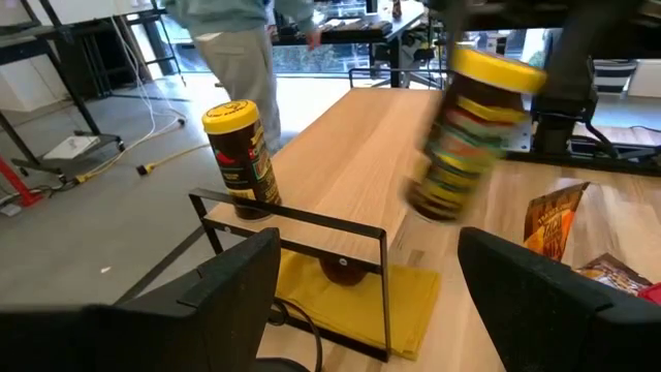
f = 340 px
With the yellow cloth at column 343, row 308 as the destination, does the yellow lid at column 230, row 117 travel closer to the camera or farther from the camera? farther
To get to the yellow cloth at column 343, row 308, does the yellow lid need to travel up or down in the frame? down
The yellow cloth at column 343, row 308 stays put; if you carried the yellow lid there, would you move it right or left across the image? right
